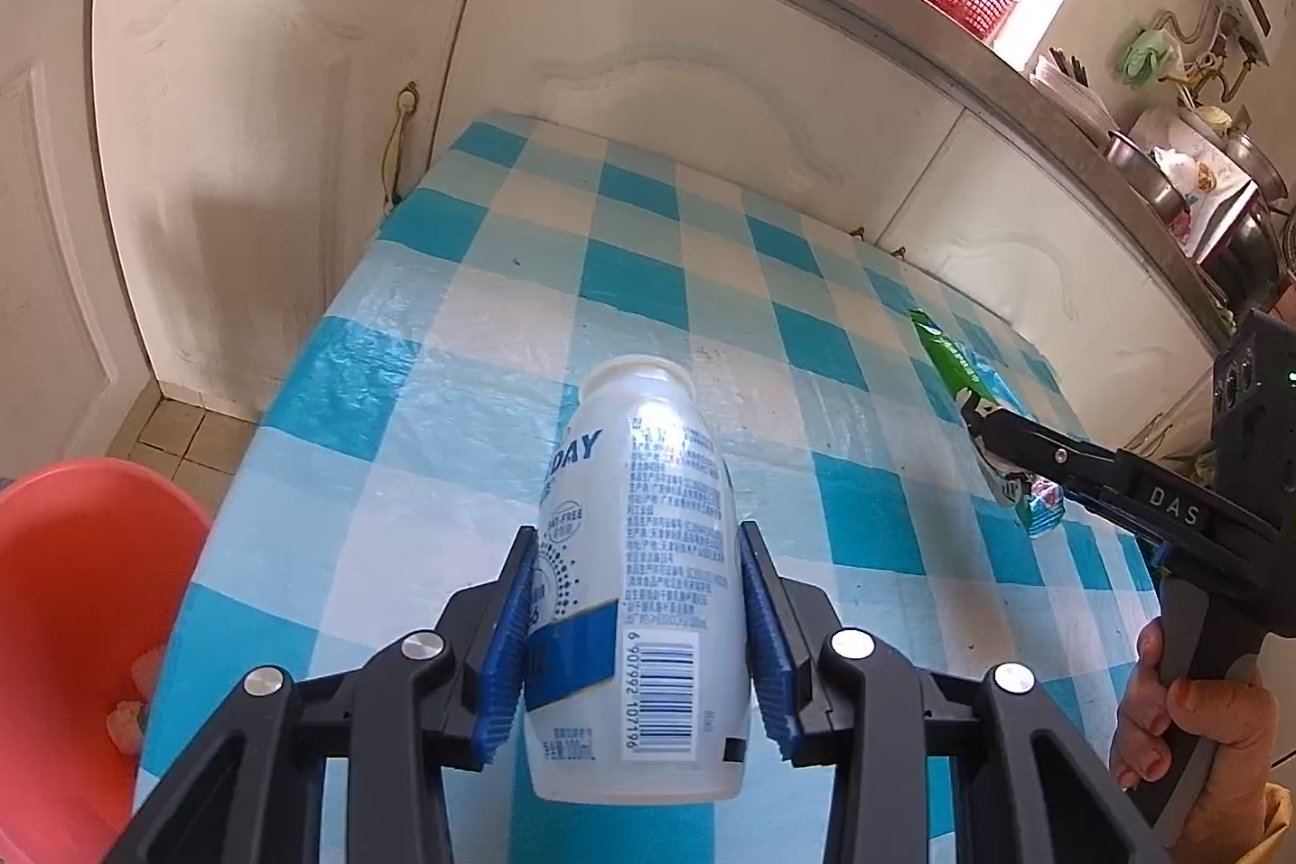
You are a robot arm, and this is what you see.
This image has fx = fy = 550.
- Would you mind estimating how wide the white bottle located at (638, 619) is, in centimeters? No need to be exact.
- It's about 4 centimeters across.
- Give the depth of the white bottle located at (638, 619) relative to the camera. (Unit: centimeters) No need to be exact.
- Approximately 8 centimeters.
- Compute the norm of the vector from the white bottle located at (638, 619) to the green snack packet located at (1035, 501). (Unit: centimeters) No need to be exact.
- Roughly 19 centimeters.
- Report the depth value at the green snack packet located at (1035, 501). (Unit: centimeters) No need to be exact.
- Close to 18 centimeters.
